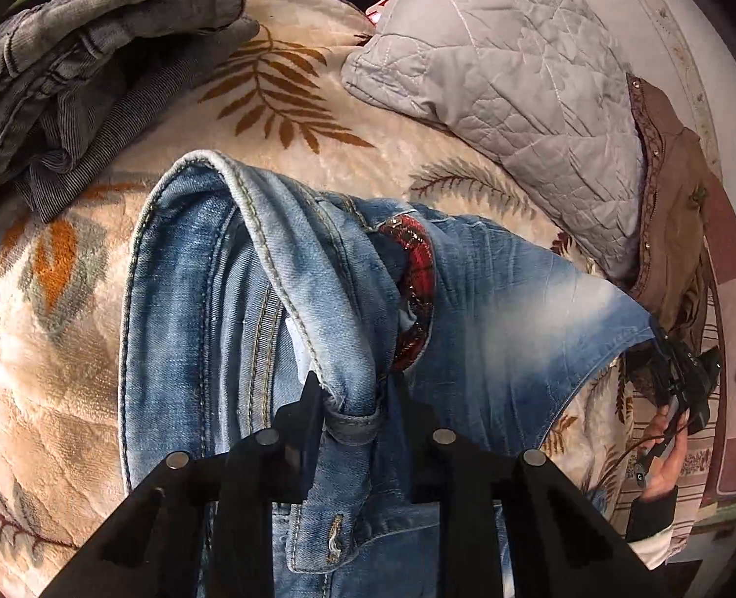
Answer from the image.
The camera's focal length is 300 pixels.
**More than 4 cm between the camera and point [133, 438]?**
Yes

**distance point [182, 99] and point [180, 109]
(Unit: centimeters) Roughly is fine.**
Roughly 1 cm

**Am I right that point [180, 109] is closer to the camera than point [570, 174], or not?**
Yes

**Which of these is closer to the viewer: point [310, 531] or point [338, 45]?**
Point [310, 531]

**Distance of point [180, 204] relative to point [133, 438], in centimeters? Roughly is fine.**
Roughly 11 cm

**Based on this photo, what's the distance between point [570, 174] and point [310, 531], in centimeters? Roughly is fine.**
Roughly 40 cm

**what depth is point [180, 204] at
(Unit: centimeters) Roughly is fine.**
Roughly 12 cm

